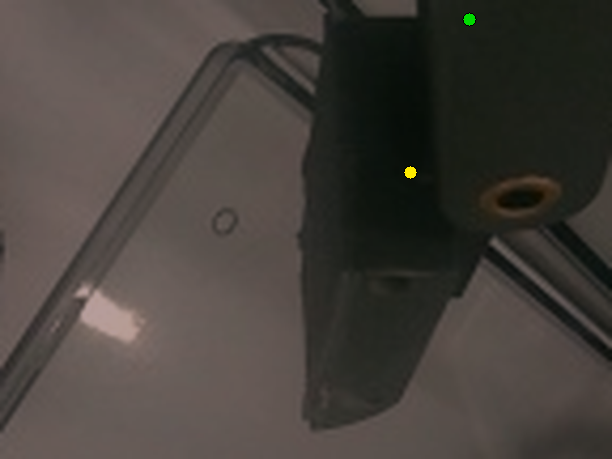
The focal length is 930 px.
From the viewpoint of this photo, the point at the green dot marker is 58 mm away.
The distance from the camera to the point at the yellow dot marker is 77 mm.
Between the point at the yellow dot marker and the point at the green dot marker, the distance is 21 mm.
